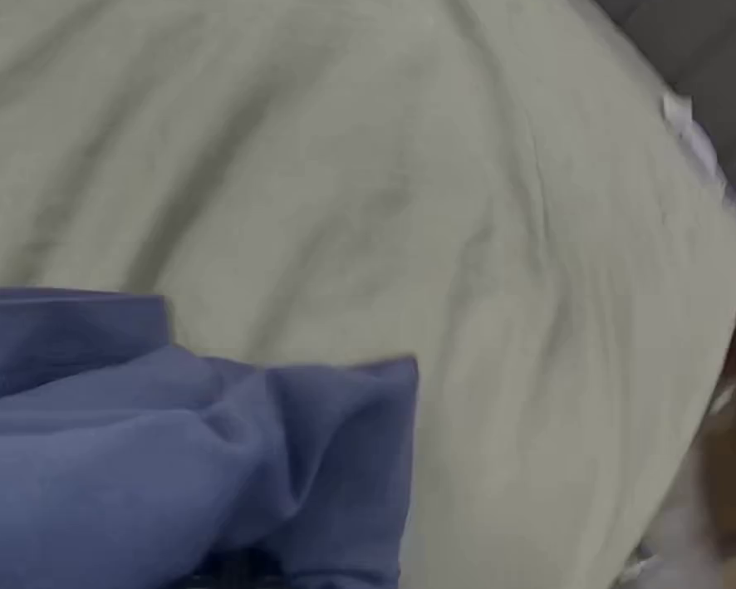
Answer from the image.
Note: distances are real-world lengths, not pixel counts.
Going straight from pixel x=320, y=18 to pixel x=542, y=322 covers 16.7cm.
The distance from the camera to pixel x=320, y=18 is 20.4cm.
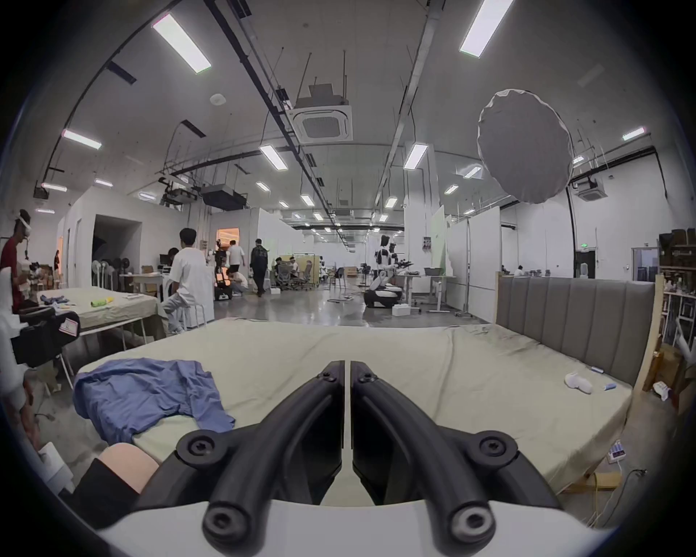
Going straight from pixel x=370, y=211 to pixel x=372, y=123 covers 405.5cm.
The distance from the camera to pixel x=370, y=211 is 876.2cm.
